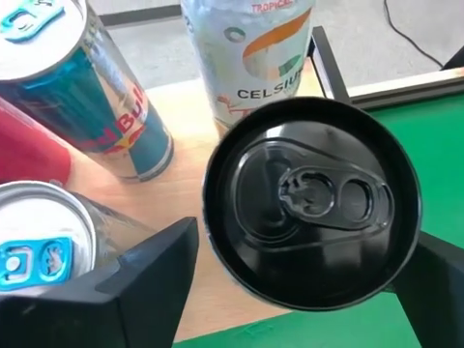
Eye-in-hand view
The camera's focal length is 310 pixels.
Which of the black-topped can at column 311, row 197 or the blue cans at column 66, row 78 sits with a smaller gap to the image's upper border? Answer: The blue cans.
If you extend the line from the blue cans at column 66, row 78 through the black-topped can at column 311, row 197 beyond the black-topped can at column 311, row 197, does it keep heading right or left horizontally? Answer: Right.
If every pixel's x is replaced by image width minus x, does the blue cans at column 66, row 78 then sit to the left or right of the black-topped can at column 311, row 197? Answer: Right.
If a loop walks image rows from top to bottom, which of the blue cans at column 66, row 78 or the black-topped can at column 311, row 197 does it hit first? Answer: The blue cans.
